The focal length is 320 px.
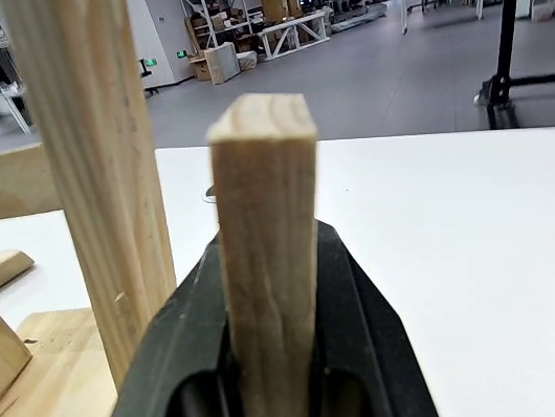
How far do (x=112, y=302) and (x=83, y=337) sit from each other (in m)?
0.163

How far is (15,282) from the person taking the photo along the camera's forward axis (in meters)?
0.295

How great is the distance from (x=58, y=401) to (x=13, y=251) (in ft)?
0.656

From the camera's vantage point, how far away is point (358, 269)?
0.069 meters

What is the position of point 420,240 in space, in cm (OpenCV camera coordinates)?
(10.1, 2.3, 22.8)

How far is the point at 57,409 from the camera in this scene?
0.168 m

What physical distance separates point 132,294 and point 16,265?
31.0 cm

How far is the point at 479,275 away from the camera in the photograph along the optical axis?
0.640 ft

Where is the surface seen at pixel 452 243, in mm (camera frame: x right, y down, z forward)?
(118, 24, 219)

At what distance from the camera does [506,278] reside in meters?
0.189

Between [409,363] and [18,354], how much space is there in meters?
0.242

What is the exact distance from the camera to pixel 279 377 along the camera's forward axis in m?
0.060

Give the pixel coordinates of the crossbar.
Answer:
[266,247]

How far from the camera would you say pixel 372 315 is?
0.203 feet

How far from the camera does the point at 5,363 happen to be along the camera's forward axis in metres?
0.189
